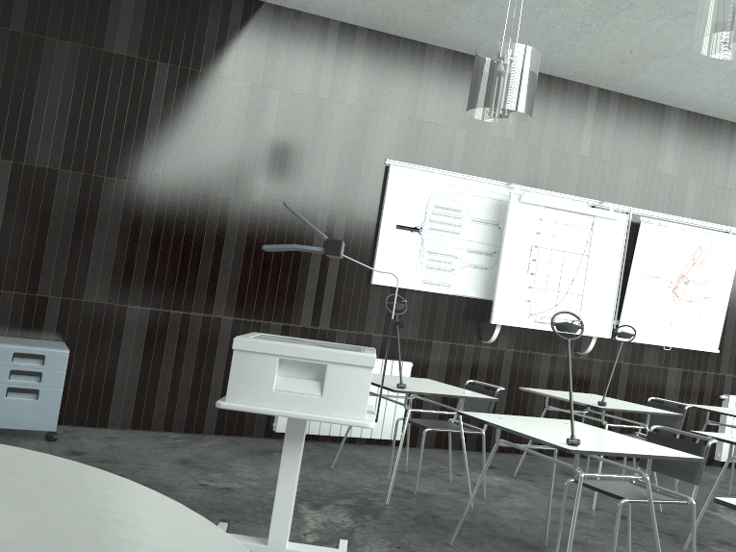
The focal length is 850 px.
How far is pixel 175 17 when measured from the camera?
6.13 meters

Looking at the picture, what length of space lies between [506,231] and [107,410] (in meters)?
3.39

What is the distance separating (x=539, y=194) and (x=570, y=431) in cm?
364

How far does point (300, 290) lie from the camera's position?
6.50 m

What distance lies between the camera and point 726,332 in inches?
323

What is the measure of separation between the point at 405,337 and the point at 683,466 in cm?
304

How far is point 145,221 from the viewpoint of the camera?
19.8 feet

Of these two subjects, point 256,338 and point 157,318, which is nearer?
point 256,338

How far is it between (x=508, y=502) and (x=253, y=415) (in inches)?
80.6

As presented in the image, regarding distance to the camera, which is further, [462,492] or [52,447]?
[462,492]

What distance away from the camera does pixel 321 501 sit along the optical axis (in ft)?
15.5

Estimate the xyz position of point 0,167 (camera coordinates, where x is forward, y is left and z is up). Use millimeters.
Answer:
(5639, 2470, 727)

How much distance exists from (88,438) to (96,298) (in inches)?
38.3

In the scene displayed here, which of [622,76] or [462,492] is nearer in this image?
[462,492]

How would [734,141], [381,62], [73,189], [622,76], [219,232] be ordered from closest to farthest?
[73,189], [219,232], [381,62], [622,76], [734,141]

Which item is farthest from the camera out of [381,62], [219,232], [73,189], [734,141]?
[734,141]

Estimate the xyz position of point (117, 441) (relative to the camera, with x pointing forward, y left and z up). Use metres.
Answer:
(5.58, 1.65, -1.10)

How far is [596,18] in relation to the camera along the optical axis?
6.61m

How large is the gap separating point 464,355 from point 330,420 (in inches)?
156

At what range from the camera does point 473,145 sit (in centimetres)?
708

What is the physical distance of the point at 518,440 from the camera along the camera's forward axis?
7.34 m

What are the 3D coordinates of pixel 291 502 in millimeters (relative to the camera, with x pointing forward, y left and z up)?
(3481, 311, -926)

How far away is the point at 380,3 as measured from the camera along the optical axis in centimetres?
642
